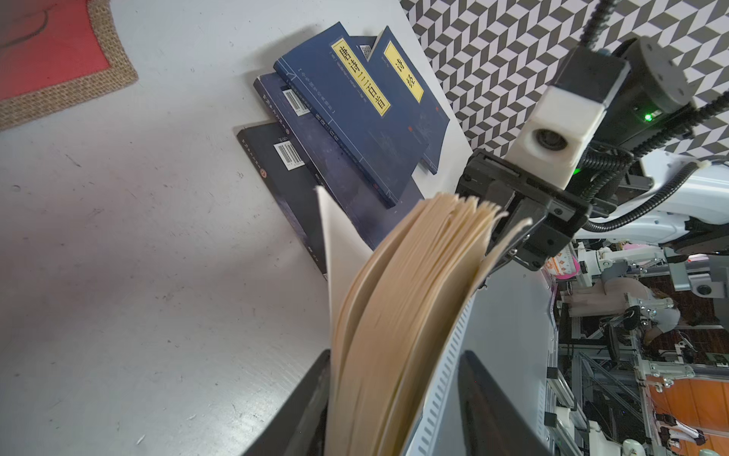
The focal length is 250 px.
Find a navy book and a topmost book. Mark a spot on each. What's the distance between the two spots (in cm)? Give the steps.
Navy book: pixel (289, 181), depth ≈ 27.3 cm
Topmost book: pixel (385, 121), depth ≈ 36.9 cm
Gap in the image plane ≈ 14.6 cm
Depth gap = 36.9 - 27.3 = 9.6 cm
Total distance = √(gap in the image plane² + depth gap²) = √(14.6² + 9.6²) = 17.5 cm
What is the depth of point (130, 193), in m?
0.20
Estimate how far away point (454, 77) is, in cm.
61.6
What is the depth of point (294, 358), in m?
0.25
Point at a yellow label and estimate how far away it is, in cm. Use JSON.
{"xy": [343, 51], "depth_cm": 33.4}
